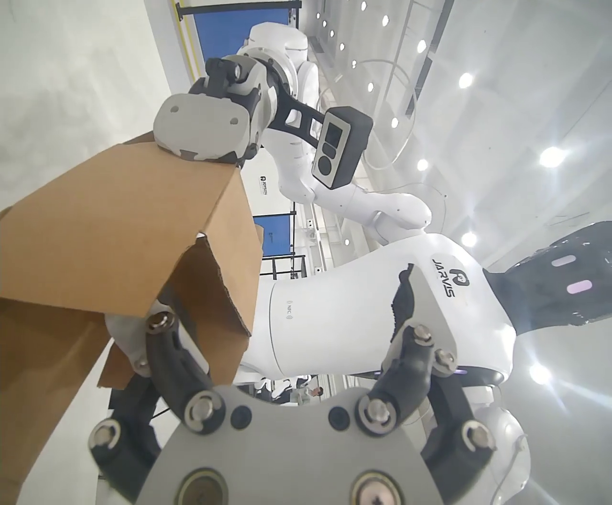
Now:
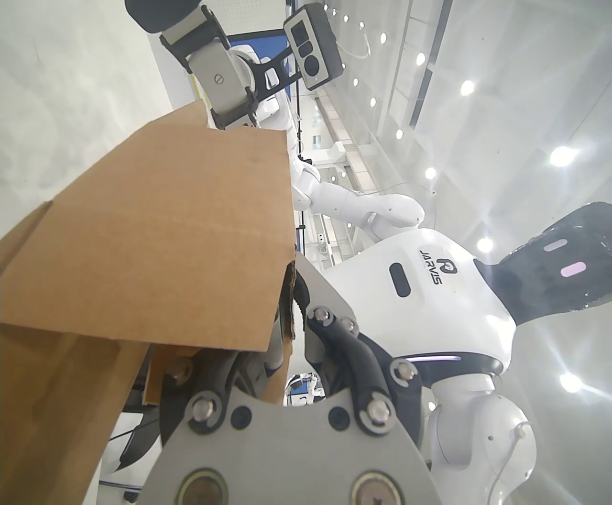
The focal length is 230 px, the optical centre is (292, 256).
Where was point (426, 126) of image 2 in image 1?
[422, 117]
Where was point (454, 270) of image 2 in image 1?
[466, 282]
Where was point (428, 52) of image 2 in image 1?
[430, 40]
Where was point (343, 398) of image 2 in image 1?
on the gripper
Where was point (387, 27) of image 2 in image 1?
[390, 9]
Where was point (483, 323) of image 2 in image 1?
[491, 337]
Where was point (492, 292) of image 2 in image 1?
[499, 304]
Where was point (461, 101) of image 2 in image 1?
[458, 93]
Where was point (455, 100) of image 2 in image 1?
[453, 91]
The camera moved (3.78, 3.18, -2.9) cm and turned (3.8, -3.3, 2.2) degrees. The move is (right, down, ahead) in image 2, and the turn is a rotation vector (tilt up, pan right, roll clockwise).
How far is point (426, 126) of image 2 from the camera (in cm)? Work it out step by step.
In image 1: (422, 117)
Lens distortion: too large to triangulate
Estimated depth ≈ 489.5 cm
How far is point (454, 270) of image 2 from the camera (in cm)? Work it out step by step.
In image 1: (466, 282)
Lens distortion: too large to triangulate
Estimated depth ≈ 37.5 cm
